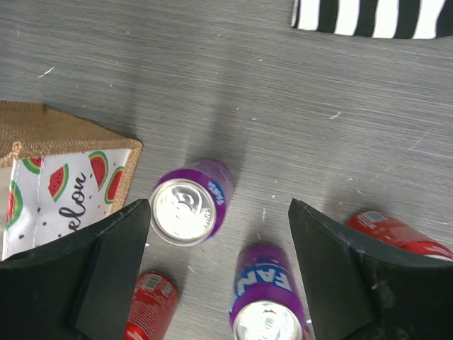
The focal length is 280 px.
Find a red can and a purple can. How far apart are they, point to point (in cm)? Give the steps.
Red can: at (156, 297), depth ≈ 30.2 cm
Purple can: at (189, 200), depth ≈ 21.6 cm
Offset across the image ≈ 12.3 cm
Depth offset = 30.2 - 21.6 = 8.6 cm
Distance = sqrt(offset across the image^2 + depth offset^2) = sqrt(12.3^2 + 8.6^2) = 15.0 cm
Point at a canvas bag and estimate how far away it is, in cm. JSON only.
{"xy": [66, 168], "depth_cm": 23.2}
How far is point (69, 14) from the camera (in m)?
0.319
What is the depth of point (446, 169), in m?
0.296
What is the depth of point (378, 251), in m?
0.078
